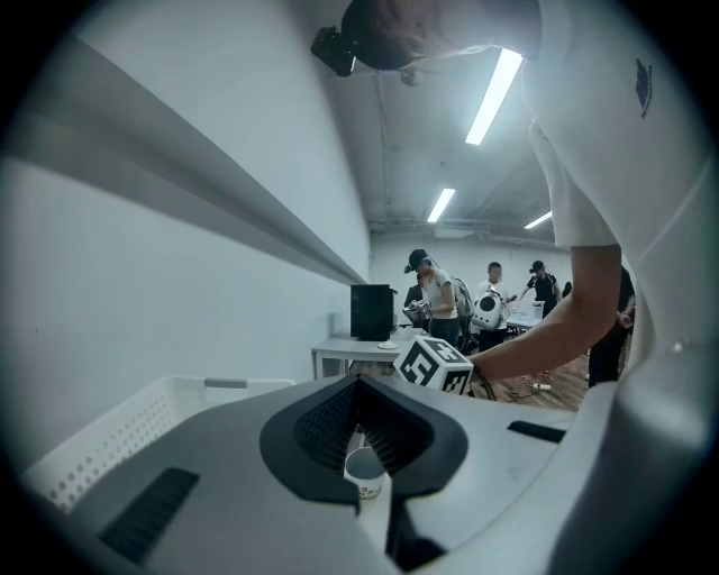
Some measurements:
Query: I need to know: is pixel column 216, row 215 over 0.2 m from the camera?
Result: yes
Query: How far is pixel column 231, row 247 from where the picture was taken? Give it in m. Reply in plain English.
Result: The depth is 0.514 m.
Query: Estimate depth: pixel column 322, row 373. Give it in m. Reply in plain English.
Result: I'd estimate 1.161 m.
Query: Length of the straight line joining pixel column 322, row 373 and pixel column 216, row 215? Give it in m. Reply in plain English.
Result: My estimate is 1.160 m.
Query: Which one is closer to the lens, pixel column 308, row 339 or pixel column 507, row 261, in this image? Reply in plain English.
Result: Pixel column 308, row 339.
